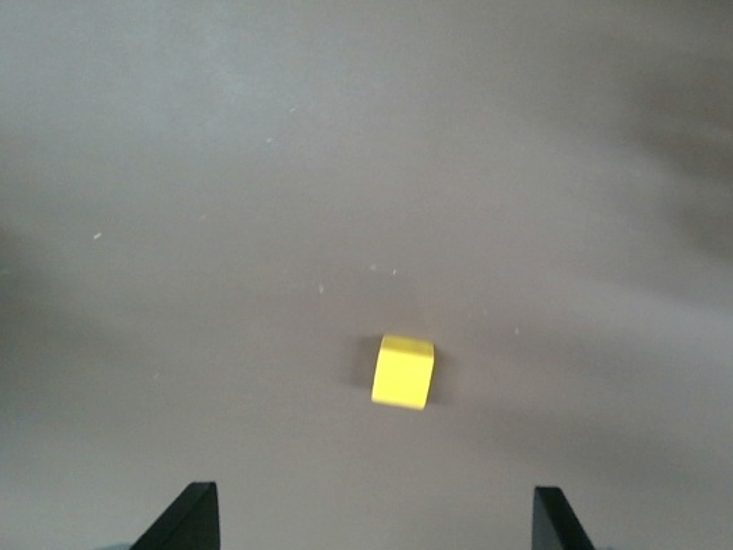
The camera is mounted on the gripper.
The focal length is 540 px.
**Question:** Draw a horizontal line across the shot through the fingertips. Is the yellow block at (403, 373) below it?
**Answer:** no

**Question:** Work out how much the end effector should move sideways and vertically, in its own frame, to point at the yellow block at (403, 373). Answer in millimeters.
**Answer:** 3 to the right and 39 down

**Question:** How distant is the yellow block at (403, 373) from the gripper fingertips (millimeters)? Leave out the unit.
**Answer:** 317

